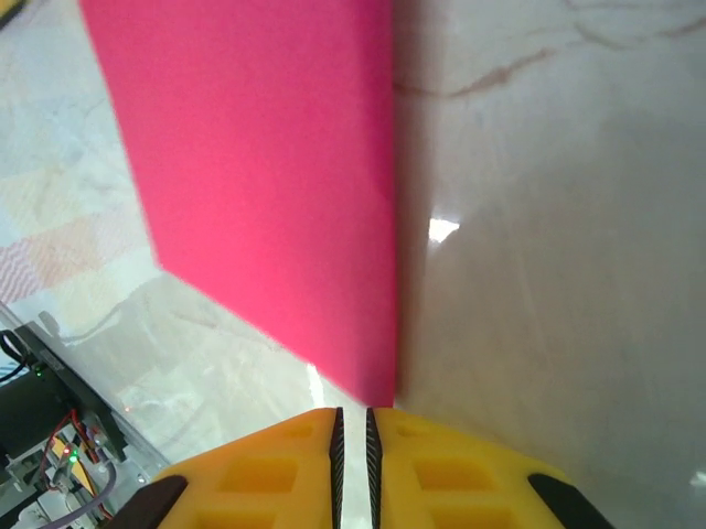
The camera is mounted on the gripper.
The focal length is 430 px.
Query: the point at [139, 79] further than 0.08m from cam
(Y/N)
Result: Y
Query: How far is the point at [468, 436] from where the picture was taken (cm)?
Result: 7.4cm
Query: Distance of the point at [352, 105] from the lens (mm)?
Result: 67mm
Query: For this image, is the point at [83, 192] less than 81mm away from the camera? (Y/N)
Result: N
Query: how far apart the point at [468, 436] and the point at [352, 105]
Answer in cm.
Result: 5.8cm
